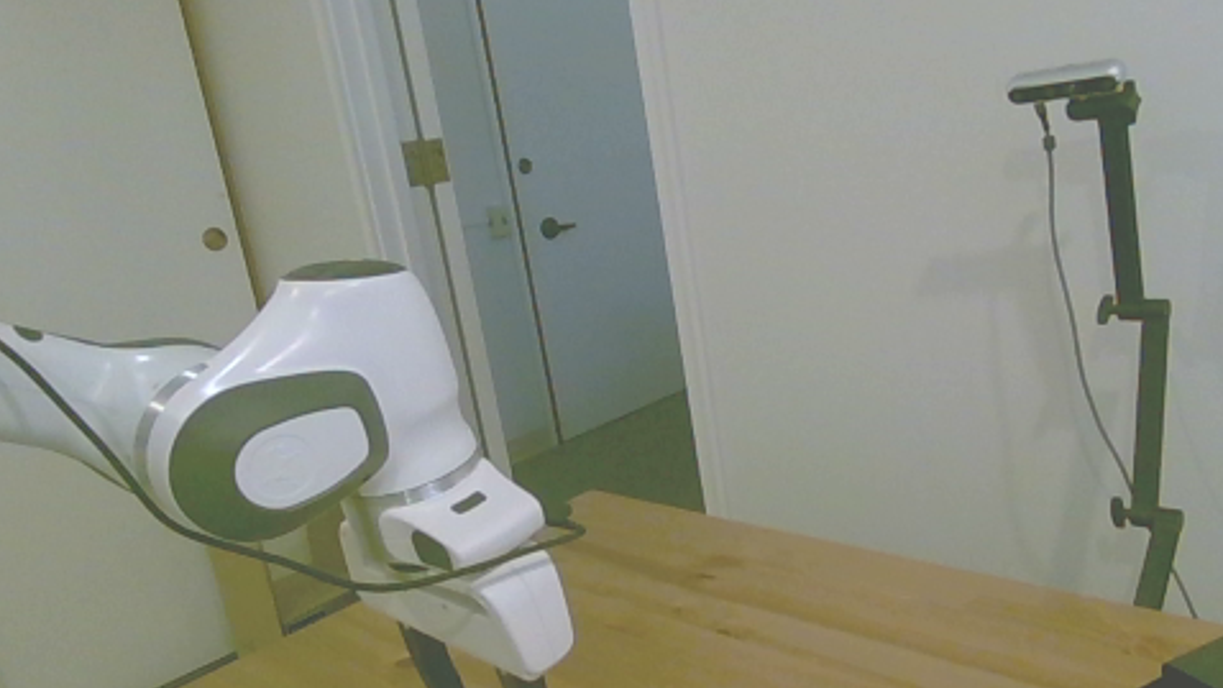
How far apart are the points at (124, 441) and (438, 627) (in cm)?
21.8
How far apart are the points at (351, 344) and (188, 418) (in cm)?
8.9
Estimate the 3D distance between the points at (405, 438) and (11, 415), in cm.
19.6
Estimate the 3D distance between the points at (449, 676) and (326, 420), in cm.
27.1
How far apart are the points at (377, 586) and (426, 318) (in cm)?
21.7
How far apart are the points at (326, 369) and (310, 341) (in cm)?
1.8
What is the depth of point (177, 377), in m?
0.541
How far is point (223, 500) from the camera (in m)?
0.503
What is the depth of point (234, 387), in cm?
51.1
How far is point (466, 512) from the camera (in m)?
0.594
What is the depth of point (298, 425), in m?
0.518
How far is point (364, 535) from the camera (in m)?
0.610
